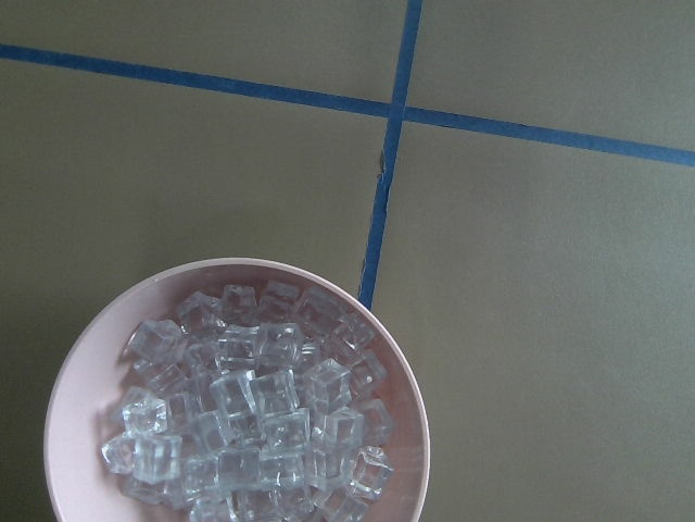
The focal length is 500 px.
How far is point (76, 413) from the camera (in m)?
0.28
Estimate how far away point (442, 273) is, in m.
0.35
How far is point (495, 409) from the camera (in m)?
0.35
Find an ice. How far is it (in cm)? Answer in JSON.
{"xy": [373, 470], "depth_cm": 30.1}
